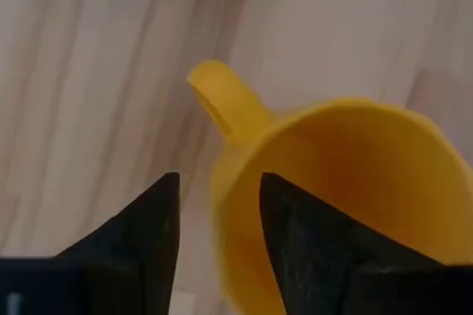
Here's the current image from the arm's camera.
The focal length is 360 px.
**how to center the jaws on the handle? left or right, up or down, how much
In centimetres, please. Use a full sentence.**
The sideways and vertical offset from the gripper's axis to the handle is 0.7 centimeters to the right and 1.5 centimeters up.

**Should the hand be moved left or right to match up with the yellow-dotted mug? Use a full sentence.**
With respect to the fingers, the yellow-dotted mug is located on the right.

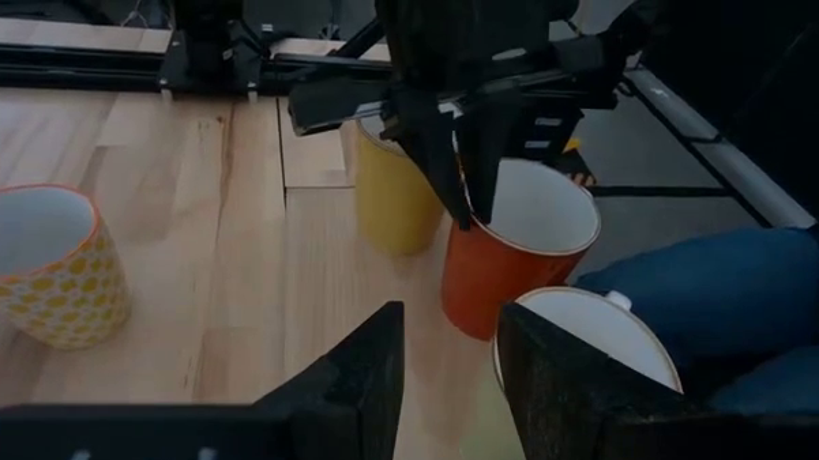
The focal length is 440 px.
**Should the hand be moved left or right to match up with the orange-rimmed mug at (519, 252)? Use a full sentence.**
With respect to the fingers, the orange-rimmed mug at (519, 252) is located on the right.

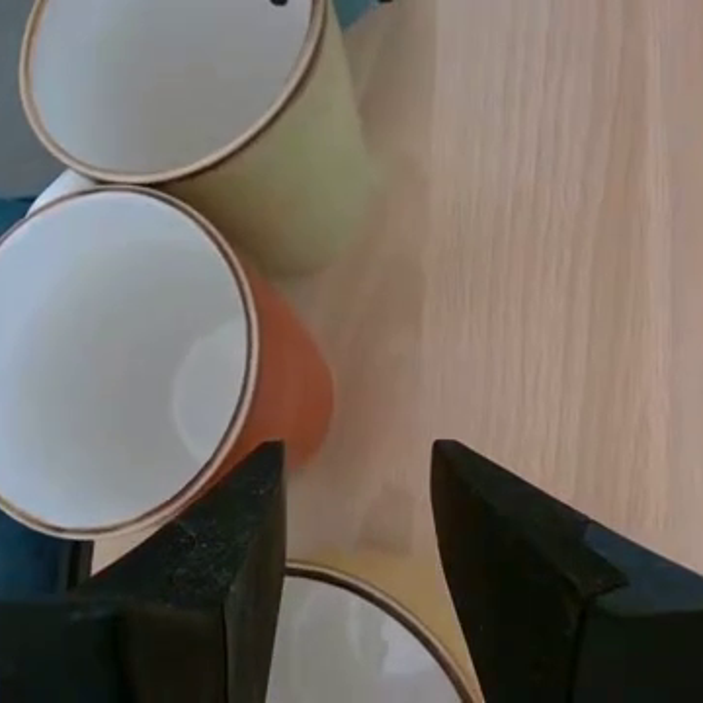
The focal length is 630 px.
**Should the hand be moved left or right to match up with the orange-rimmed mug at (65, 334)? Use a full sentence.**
With respect to the fingers, the orange-rimmed mug at (65, 334) is located on the left.

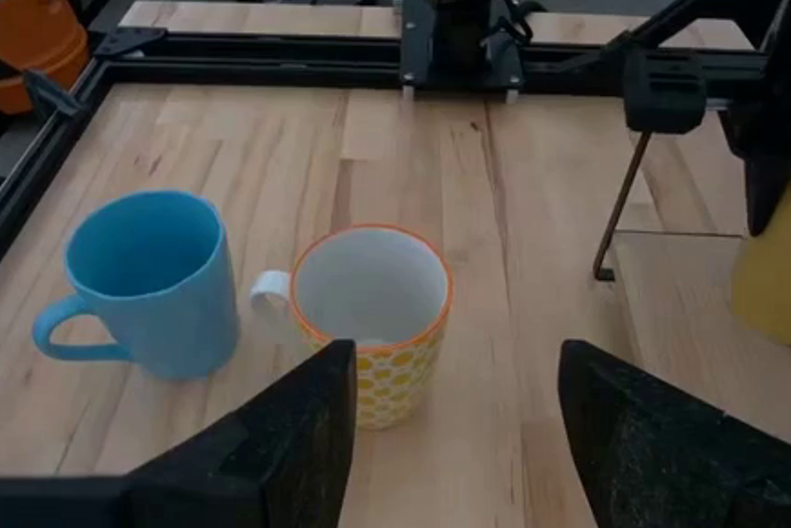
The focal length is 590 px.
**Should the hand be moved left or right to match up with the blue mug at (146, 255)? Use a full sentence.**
With respect to the fingers, the blue mug at (146, 255) is located on the left.

